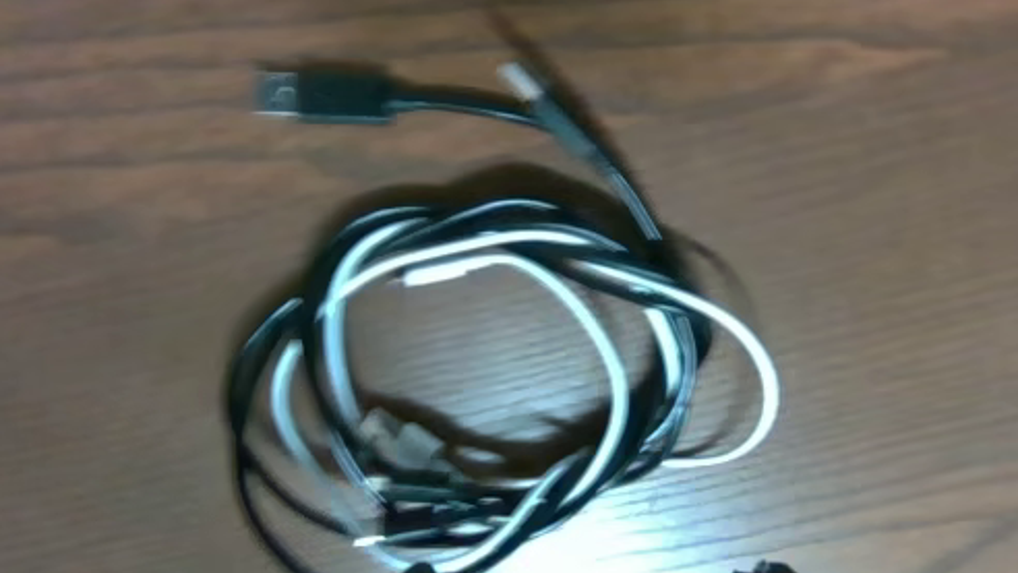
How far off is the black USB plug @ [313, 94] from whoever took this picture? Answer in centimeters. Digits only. 20.2
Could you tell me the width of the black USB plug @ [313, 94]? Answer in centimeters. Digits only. 1.6
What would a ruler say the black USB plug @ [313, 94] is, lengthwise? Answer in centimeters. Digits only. 4.2
